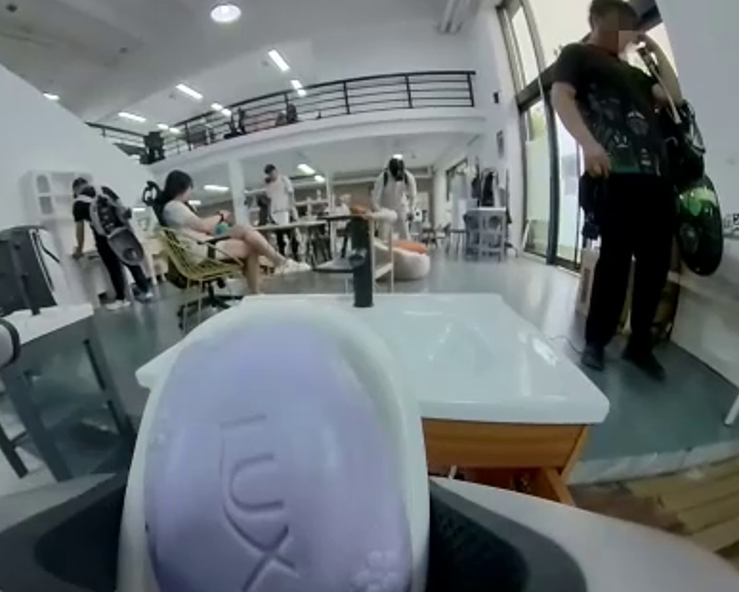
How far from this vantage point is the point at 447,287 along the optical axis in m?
2.893

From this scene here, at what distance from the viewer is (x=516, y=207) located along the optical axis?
4.958 m

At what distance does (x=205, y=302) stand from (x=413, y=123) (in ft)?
17.519

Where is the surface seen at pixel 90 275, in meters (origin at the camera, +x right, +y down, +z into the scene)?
(-3.318, -0.381, 2.499)

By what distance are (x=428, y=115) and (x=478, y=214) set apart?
7.979 ft

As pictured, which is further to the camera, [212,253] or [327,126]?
[327,126]

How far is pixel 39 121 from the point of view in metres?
1.902

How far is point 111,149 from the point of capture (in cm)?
327.4

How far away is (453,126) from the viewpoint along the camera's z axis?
18.086 feet

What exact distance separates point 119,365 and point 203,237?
3.522ft

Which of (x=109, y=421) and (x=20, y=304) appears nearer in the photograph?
(x=109, y=421)

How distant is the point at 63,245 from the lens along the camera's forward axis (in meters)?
2.288

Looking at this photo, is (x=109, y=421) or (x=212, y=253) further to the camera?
(x=212, y=253)

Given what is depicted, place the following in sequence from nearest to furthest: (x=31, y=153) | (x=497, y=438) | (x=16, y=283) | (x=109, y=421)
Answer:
(x=497, y=438) < (x=109, y=421) < (x=16, y=283) < (x=31, y=153)

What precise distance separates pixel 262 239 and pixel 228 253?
305 millimetres

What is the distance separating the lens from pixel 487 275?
11.199 feet

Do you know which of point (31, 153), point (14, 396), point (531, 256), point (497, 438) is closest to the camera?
point (497, 438)

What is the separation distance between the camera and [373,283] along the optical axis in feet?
2.056

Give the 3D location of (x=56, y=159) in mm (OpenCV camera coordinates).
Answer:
(-3793, -2036, 2228)

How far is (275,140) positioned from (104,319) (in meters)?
4.977

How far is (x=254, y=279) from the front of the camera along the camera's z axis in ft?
7.165

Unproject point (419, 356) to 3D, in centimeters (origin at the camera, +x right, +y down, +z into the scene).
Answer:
(7.1, 8.2, 41.1)

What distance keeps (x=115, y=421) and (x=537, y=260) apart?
5.306m
